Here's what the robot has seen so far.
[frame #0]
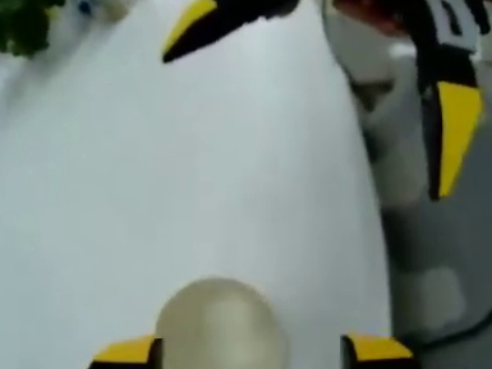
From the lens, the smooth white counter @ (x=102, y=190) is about 0.304 m away.
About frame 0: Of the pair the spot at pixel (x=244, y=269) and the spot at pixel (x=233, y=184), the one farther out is the spot at pixel (x=233, y=184).
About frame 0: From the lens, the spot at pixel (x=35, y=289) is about 0.259 m away.
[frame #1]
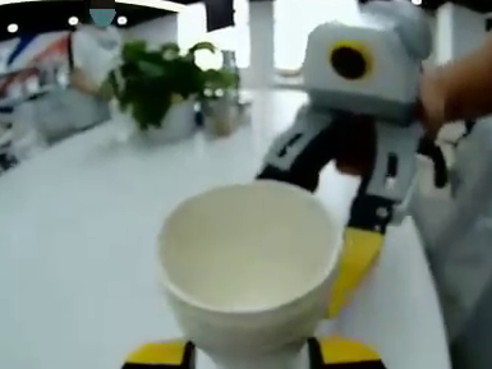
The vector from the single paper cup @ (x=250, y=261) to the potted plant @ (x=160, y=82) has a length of 0.621 m.
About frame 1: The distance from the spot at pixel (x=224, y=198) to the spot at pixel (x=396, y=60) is 0.129 m.
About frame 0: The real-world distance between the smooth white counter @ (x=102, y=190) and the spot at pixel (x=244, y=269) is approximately 0.200 m.
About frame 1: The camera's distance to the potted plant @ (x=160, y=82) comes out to 0.624 m.
